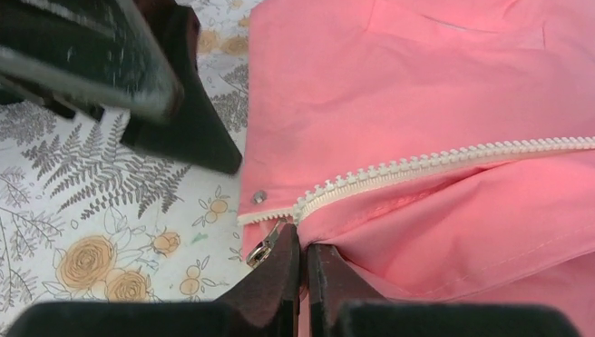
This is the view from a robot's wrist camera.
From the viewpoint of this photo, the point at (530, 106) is 28.8 cm away.
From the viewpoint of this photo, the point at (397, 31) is 35.1 cm away.
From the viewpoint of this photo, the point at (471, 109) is 29.0 cm away.
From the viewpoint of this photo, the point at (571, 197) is 14.2 cm away.
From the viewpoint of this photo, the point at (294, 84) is 31.7 cm away.
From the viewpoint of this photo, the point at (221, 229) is 27.5 cm away.
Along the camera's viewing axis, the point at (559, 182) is 14.2 cm out.
